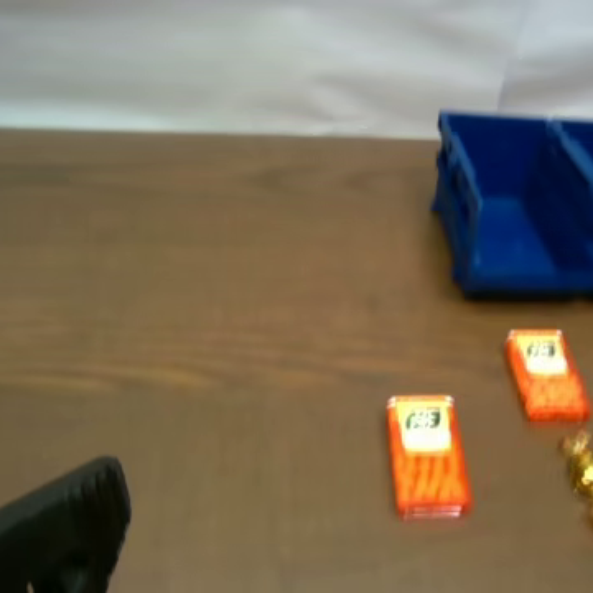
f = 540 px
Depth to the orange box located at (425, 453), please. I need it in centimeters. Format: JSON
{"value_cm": 28.8}
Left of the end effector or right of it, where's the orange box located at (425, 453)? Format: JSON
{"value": "right"}
